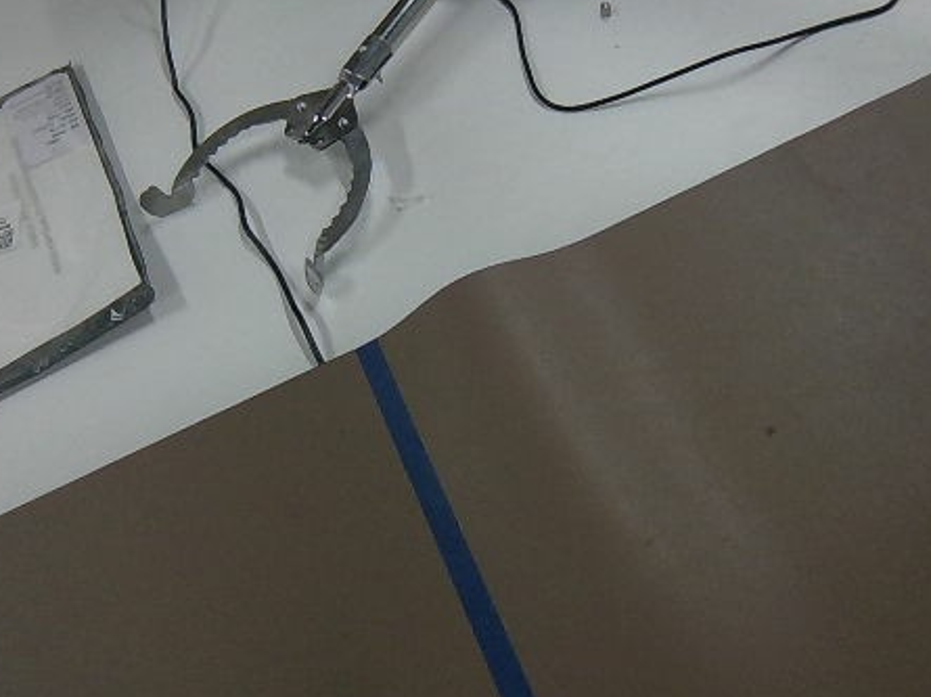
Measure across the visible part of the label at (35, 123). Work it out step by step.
Real size: about 5.0 cm
Opposite edges: (12, 133), (78, 107)
Apparent size = sqrt((78 - 12)^2 + (133 - 107)^2) = 71 px
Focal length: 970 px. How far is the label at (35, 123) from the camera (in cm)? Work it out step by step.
Depth = focal length * real size / apparent size = 970 * 5.0 / 71 = 68.3 cm
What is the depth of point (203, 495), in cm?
37.7
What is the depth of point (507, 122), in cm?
61.0
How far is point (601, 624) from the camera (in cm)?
32.2
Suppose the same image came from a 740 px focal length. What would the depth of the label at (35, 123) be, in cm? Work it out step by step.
Depth = focal length * real size / apparent size = 740 * 5.0 / 71 = 52.1 cm
